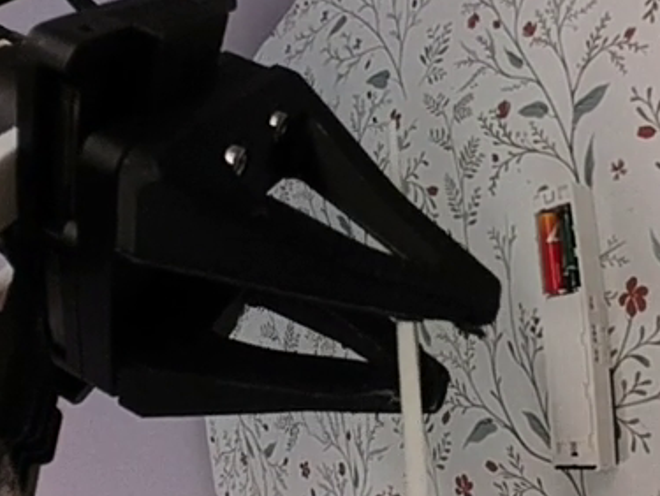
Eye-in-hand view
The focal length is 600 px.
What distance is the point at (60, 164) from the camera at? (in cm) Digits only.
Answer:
11.4
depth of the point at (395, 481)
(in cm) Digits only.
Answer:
41.6
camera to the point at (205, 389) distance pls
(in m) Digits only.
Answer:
0.135
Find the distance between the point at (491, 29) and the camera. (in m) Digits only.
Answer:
0.386
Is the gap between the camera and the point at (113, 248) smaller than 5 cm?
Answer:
no
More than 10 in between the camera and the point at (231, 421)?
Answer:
yes
